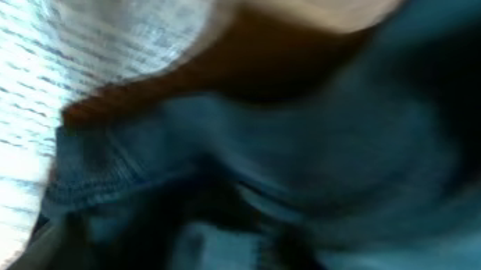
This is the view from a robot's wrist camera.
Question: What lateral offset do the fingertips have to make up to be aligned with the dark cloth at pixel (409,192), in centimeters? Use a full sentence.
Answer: Measured left/right from the fingertips, the dark cloth at pixel (409,192) sits 5.5 centimeters to the right.

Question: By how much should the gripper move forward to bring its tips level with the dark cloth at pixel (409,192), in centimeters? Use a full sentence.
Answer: In the pointing direction, the distance still to close between the jaws and the dark cloth at pixel (409,192) is 1.0 centimeters.

